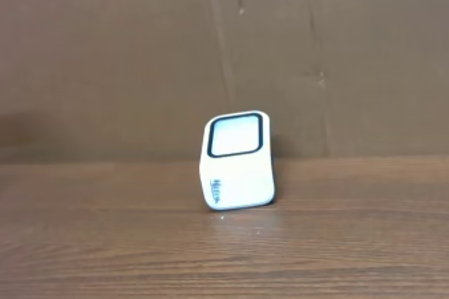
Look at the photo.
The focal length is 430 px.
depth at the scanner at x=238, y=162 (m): 0.523
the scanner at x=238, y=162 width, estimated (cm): 8.9
